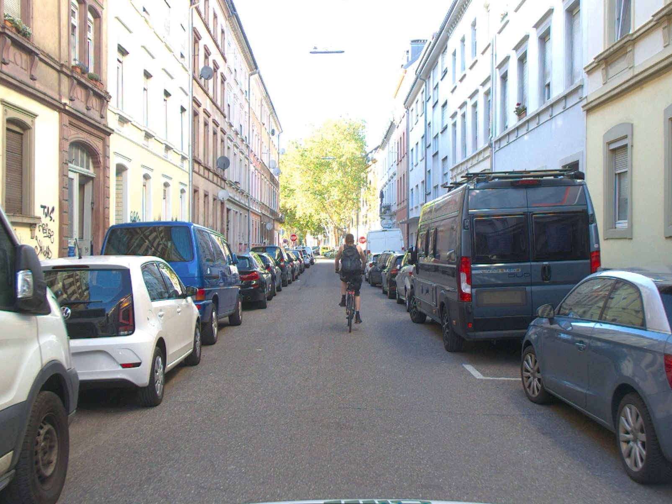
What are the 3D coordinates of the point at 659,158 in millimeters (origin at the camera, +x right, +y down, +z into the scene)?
(5805, -1589, 12119)

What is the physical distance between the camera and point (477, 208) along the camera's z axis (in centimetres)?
937

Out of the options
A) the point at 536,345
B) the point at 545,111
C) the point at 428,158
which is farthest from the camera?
the point at 428,158

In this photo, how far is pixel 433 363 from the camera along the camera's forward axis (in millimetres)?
9417

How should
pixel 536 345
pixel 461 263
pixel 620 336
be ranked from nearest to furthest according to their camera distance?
pixel 620 336, pixel 536 345, pixel 461 263

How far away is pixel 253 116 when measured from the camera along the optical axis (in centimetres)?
5381

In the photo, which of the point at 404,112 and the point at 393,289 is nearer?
the point at 393,289

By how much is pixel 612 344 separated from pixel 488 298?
391 cm

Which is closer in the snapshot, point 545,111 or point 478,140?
point 545,111

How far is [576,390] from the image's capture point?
5.98m

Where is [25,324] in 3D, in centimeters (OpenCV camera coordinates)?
(-173, 39, 381)

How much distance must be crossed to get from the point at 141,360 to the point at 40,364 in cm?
265

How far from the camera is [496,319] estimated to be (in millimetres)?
9296

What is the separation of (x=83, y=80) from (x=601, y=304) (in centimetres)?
1392

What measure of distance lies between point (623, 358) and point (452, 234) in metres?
5.30

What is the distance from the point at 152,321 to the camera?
6.77 metres

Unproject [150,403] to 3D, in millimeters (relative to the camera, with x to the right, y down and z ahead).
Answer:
(-1822, 1422, 6680)

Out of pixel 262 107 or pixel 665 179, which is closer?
pixel 665 179

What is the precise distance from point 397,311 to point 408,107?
35.0 metres

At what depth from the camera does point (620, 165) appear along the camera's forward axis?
14093 mm

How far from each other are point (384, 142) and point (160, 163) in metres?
48.1

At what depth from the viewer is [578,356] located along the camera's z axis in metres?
5.83

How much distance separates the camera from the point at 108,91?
18.4 m
